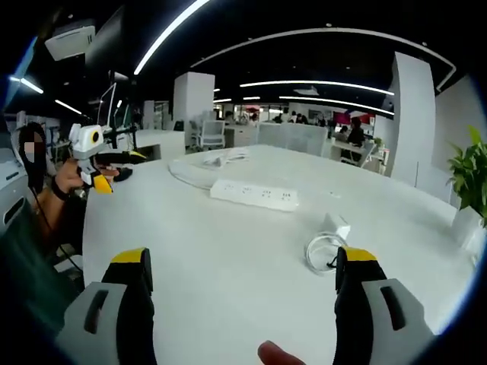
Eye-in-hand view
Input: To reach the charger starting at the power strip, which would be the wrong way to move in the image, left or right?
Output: left
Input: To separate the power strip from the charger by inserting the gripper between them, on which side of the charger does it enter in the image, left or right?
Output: left
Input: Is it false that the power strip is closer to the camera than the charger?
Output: yes
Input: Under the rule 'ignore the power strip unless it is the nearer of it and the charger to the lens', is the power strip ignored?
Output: yes
